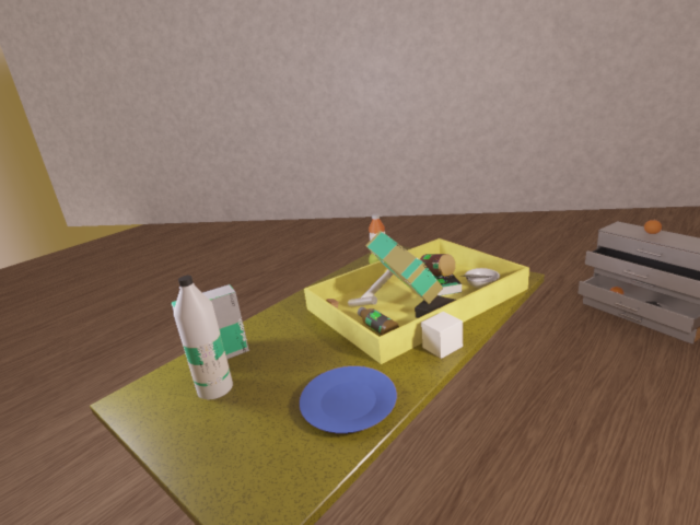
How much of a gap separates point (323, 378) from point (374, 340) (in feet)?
0.533

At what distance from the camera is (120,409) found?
1.089 m

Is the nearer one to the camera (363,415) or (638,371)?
(363,415)

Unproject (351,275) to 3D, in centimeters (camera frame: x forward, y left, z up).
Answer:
(151.7, -0.6, -4.3)

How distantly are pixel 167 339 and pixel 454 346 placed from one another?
2.125 metres

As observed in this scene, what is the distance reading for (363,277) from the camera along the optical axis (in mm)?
1550

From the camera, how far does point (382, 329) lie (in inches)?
48.34

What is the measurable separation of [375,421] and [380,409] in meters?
0.042

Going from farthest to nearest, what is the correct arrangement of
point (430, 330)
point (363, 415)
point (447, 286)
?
point (447, 286) → point (430, 330) → point (363, 415)

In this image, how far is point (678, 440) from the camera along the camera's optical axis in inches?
65.68

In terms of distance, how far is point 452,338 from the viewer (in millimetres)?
1147

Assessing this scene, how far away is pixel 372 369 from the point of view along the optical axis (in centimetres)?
110.8

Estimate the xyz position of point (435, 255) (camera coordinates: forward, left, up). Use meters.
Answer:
(1.457, -0.283, 0.023)

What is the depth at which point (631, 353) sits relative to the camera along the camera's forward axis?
7.079 feet

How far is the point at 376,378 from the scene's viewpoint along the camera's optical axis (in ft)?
3.532

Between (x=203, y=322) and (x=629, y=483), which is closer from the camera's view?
(x=203, y=322)

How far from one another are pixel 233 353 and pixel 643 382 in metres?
1.809
